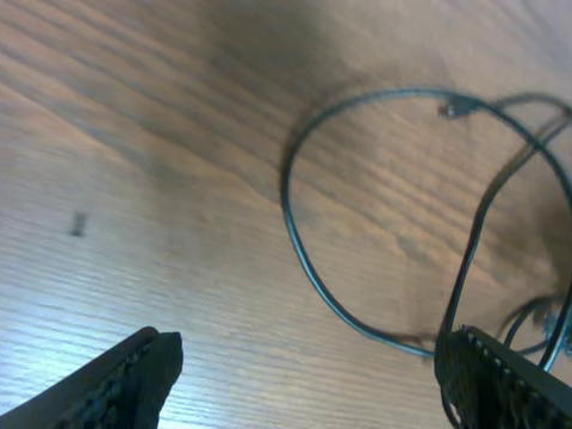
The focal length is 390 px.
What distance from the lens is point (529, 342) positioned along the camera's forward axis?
29.7cm

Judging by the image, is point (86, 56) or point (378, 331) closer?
point (86, 56)

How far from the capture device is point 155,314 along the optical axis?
20.5 centimetres

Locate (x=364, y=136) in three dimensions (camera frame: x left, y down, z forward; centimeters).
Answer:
(-5.1, -5.1, 25.0)

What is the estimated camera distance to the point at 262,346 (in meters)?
0.224

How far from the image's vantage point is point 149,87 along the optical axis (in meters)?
0.207

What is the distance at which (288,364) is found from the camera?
0.752ft

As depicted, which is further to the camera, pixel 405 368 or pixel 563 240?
pixel 563 240

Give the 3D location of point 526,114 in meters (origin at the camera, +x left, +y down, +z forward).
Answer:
(-0.195, -0.081, 0.301)

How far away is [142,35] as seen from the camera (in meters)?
0.206

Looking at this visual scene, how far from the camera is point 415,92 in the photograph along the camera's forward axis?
0.264m

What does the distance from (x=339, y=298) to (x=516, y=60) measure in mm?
240

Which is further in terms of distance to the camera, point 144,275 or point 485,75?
point 485,75

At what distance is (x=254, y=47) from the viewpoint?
0.226 meters

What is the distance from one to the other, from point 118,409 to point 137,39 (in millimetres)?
187

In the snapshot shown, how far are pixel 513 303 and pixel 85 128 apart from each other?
1.030 feet

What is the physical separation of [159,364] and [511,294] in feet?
0.943
